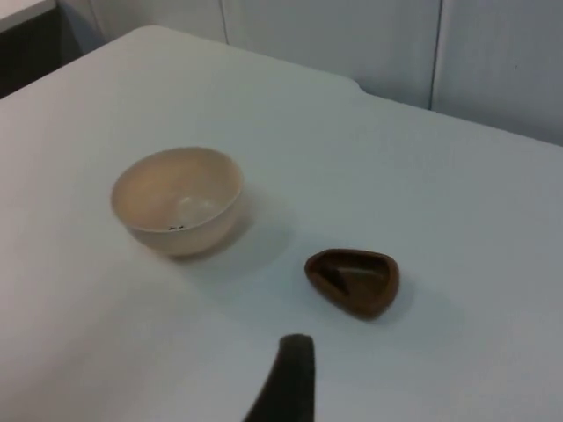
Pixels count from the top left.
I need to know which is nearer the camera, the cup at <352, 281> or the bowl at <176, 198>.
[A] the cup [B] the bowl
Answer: A
